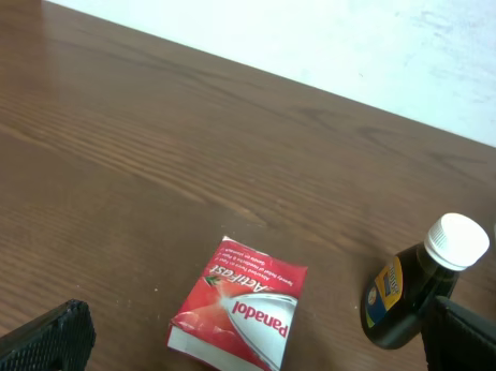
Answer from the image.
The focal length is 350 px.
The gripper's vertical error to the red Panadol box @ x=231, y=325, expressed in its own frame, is 97 mm down.
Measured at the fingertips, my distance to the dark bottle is 169 mm.
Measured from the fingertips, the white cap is 163 mm away.
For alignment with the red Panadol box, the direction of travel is left.
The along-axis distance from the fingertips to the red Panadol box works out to 87 mm.
